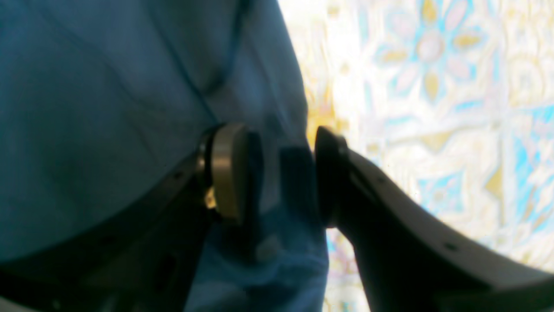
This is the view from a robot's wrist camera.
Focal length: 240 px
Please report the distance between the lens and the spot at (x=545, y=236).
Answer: I'd estimate 148 mm.
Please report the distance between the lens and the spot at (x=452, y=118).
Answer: I'd estimate 142 mm.
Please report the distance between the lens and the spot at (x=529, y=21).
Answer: I'd estimate 138 mm.
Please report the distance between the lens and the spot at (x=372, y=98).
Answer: I'd estimate 140 mm.
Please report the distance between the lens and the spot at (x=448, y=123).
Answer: I'd estimate 142 mm.
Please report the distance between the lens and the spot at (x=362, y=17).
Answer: I'd estimate 136 mm.
